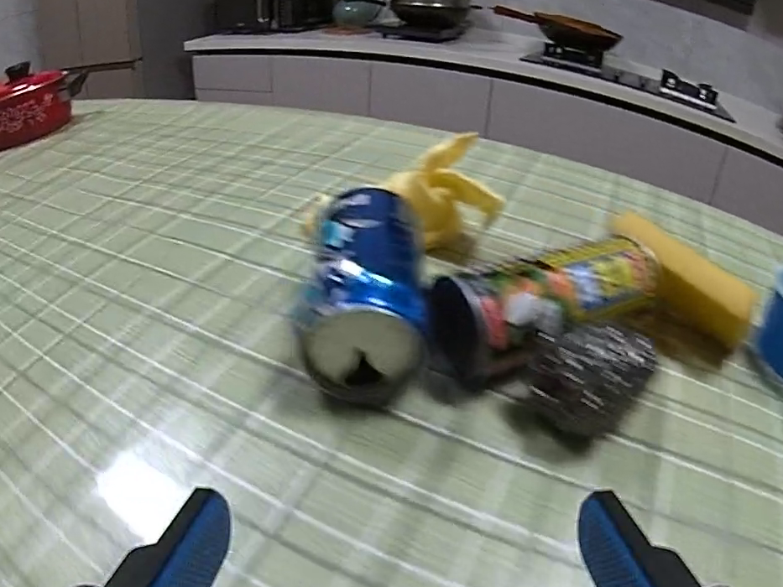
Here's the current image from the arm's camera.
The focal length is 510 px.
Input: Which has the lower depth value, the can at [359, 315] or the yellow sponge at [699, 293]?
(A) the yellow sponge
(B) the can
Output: B
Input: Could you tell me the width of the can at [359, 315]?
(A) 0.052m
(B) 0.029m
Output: A
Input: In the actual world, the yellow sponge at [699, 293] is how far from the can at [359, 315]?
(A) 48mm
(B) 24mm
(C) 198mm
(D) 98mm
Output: C
